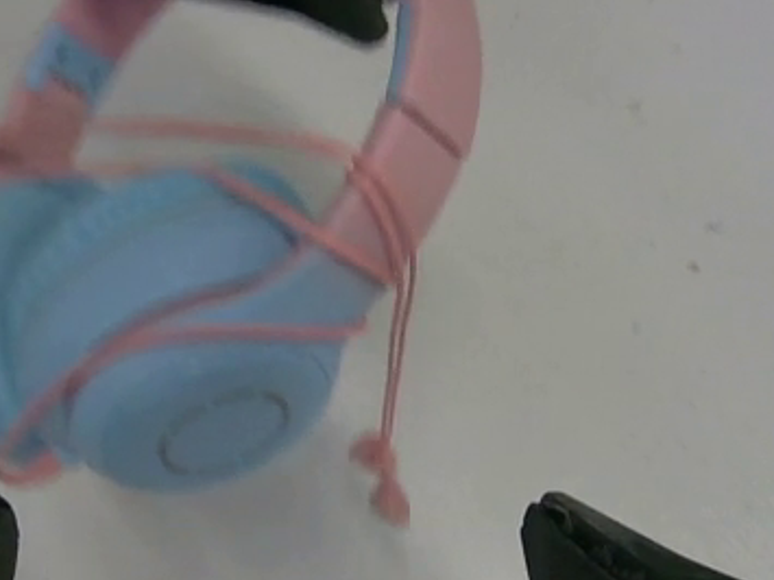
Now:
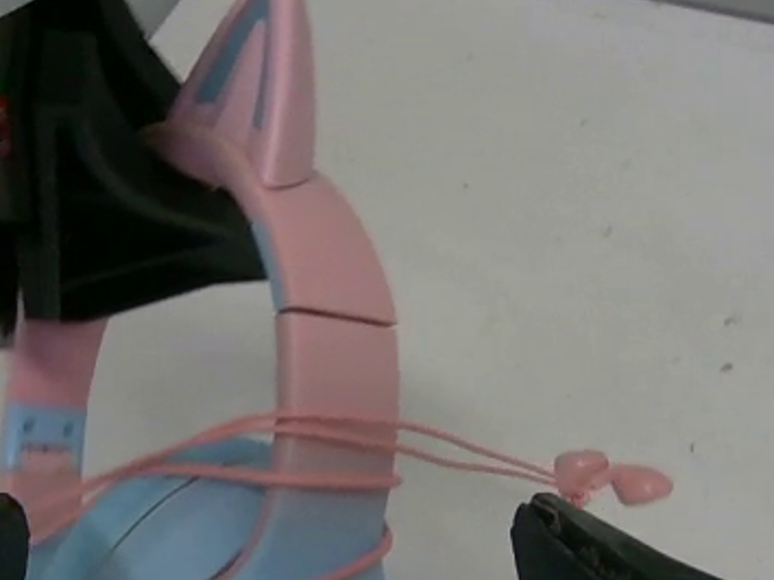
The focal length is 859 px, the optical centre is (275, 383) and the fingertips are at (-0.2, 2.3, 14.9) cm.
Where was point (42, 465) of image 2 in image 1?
[59, 100]
